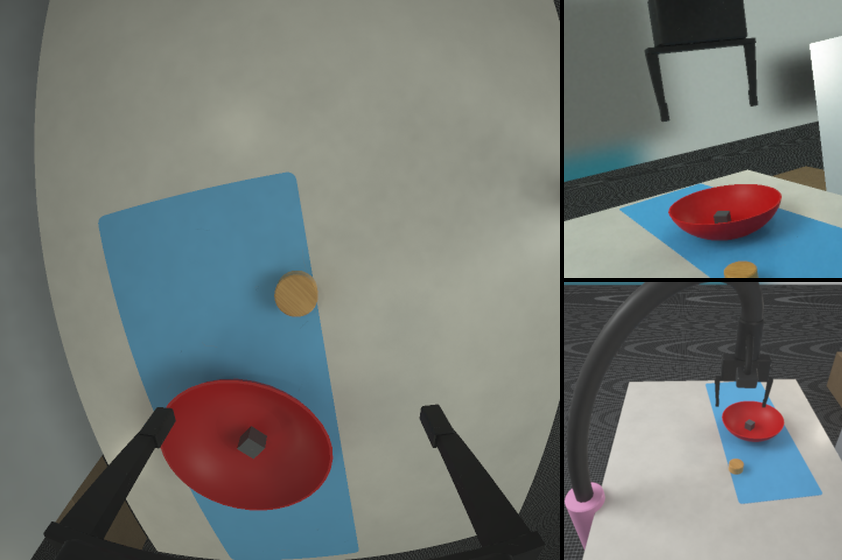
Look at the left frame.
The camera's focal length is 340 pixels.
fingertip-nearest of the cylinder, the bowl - The cylinder.
